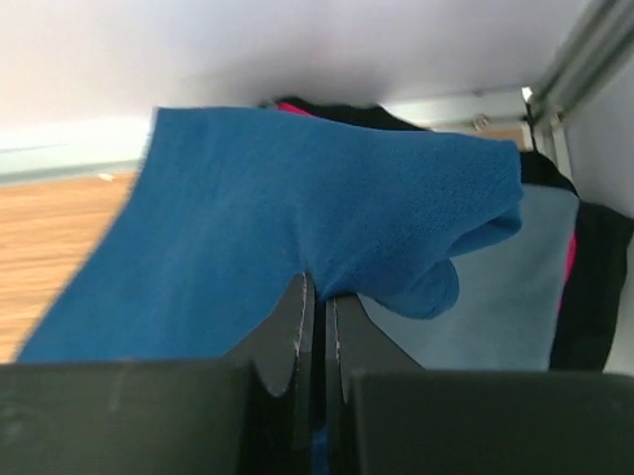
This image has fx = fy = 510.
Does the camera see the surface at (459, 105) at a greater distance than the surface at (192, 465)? Yes.
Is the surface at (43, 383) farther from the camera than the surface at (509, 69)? No.
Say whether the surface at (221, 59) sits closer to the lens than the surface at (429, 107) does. Yes.
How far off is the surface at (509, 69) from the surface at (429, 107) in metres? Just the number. 0.067
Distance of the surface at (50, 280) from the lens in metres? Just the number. 0.409
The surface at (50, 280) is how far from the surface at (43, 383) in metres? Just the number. 0.422
